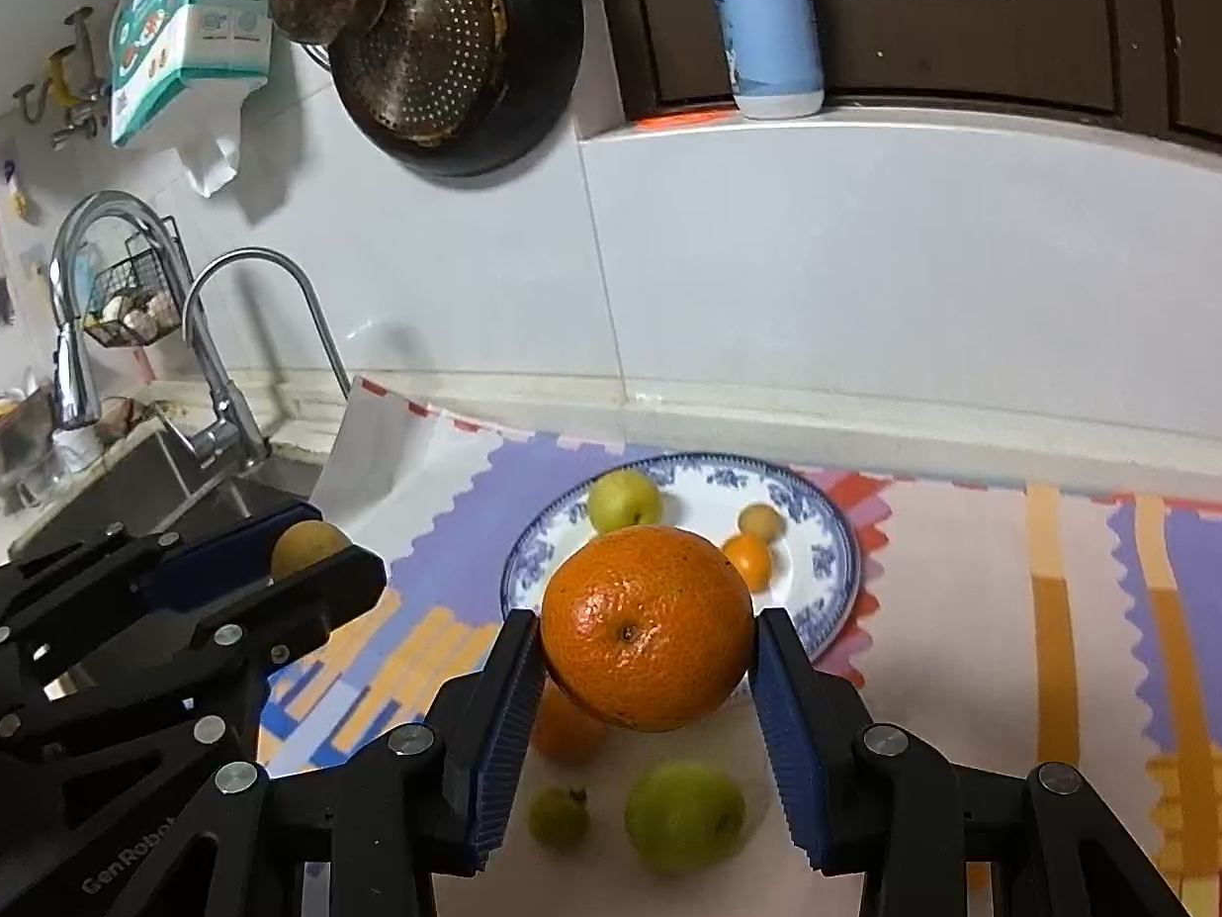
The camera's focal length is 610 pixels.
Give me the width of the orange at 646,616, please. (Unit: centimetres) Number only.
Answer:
3.9
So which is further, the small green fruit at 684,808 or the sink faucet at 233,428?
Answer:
sink faucet
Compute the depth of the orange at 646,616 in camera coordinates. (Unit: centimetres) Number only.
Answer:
10.3
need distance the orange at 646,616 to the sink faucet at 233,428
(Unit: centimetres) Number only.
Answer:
70.7
